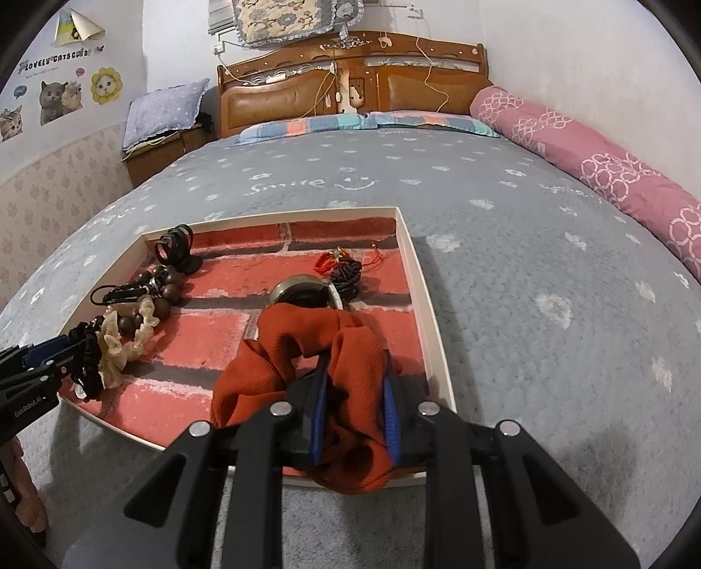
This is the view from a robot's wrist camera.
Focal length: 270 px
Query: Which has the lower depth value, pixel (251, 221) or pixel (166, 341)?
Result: Pixel (166, 341).
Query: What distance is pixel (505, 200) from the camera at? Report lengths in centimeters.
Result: Approximately 36.9 centimeters.
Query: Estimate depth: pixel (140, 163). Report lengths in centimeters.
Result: Approximately 128.6 centimeters.
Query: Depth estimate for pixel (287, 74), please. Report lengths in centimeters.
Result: Approximately 128.8 centimeters.
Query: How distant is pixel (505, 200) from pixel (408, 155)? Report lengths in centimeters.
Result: Approximately 34.5 centimeters.
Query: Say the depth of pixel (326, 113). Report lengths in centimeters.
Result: Approximately 135.9 centimeters.
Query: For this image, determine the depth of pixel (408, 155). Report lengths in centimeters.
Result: Approximately 63.1 centimeters.
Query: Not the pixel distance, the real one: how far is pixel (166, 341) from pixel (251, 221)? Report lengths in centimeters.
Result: Approximately 15.6 centimeters.
